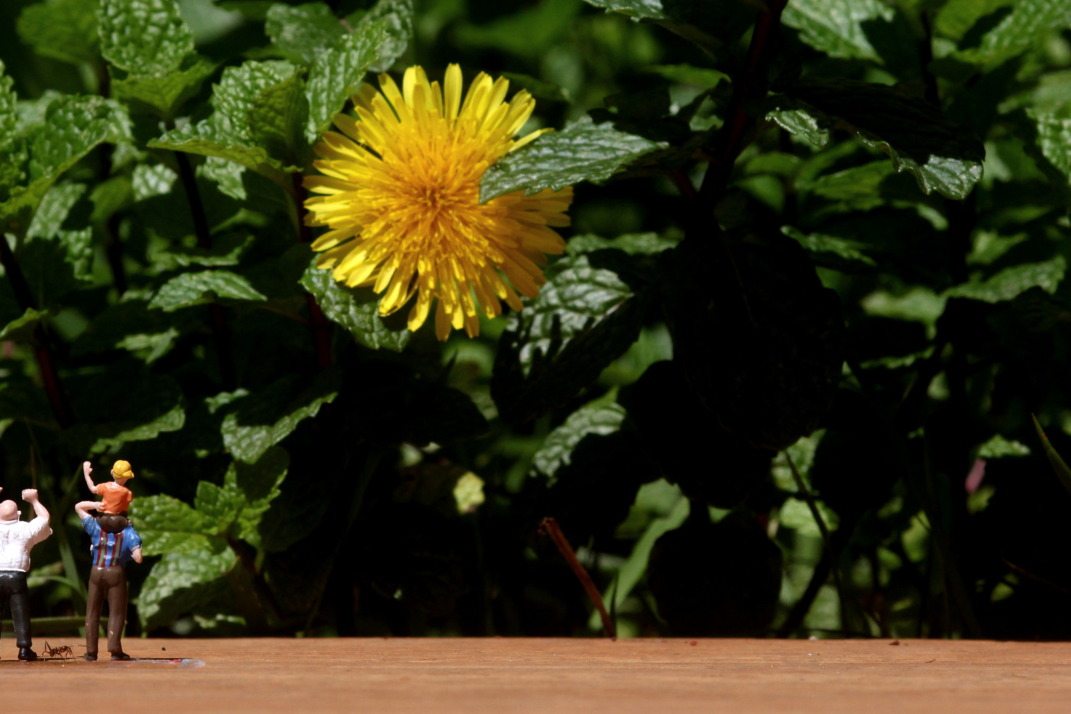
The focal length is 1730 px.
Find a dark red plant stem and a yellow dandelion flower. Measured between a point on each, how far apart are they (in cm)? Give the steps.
Dark red plant stem: at (764, 40), depth ≈ 23.7 cm
Yellow dandelion flower: at (431, 200), depth ≈ 23.4 cm
Gap in the image plane ≈ 5.1 cm
Depth gap = 23.7 - 23.4 = 0.3 cm
Total distance = √(gap in the image plane² + depth gap²) = √(5.1² + 0.3²) = 5.1 cm
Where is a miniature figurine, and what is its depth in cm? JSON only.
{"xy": [9, 567], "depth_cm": 20.1}
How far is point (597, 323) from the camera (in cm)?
25.0
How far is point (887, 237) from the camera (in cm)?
27.5
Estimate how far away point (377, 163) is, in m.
0.234
